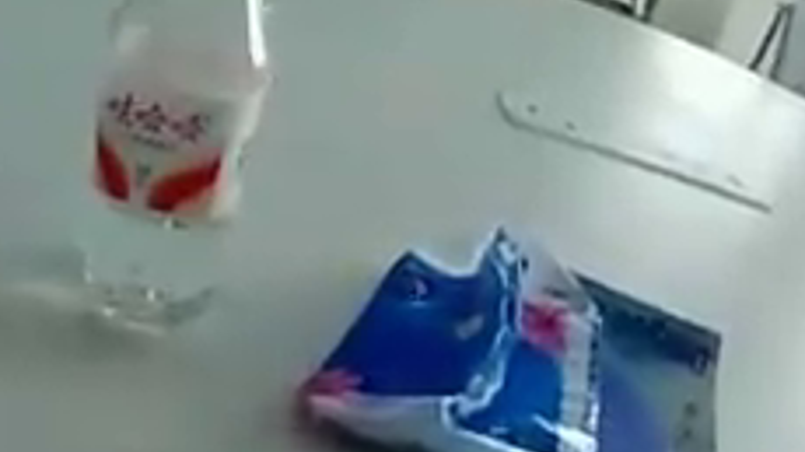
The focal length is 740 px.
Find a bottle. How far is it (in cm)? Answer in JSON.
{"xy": [190, 68], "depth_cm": 21.5}
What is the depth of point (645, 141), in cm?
64.1
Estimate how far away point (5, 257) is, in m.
0.295
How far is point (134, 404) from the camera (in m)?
0.259
